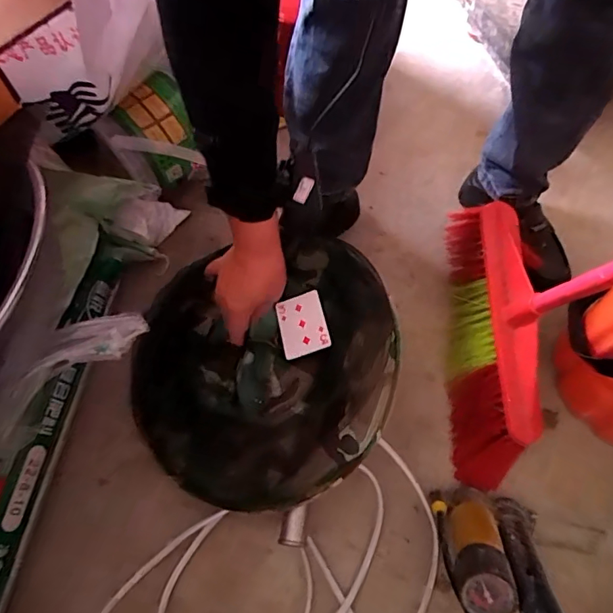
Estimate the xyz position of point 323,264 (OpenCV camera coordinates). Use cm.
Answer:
(2.3, -5.4, 62.8)

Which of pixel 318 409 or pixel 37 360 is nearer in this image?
pixel 37 360

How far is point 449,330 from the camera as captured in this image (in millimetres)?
715

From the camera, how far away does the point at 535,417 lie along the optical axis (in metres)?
0.59

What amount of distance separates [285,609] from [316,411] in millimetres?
258

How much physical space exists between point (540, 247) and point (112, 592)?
2.460ft

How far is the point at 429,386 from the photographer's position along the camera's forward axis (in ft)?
2.25

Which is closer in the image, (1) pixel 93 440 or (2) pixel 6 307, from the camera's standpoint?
(2) pixel 6 307

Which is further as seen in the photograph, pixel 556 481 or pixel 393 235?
pixel 393 235

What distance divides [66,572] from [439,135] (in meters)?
0.90

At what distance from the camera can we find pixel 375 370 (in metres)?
0.55

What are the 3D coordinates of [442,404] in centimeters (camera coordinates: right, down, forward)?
(19.4, 13.8, 67.4)

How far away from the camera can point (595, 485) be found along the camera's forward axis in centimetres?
62.8

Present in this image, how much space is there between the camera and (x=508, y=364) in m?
0.60

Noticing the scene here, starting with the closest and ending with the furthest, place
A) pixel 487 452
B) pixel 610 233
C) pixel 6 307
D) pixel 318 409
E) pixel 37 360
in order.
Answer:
pixel 6 307 → pixel 37 360 → pixel 318 409 → pixel 487 452 → pixel 610 233

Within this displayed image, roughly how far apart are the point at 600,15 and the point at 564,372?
416mm

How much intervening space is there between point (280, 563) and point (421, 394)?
289mm

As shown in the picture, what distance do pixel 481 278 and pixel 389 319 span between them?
7.40 inches

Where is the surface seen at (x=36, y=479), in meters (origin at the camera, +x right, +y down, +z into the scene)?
(-0.320, 0.206, 0.584)

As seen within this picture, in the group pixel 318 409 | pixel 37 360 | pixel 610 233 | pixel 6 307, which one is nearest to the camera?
pixel 6 307

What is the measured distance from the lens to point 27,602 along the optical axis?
1.854 feet

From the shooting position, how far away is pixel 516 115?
0.63 meters

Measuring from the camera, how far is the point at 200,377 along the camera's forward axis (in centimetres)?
64.6
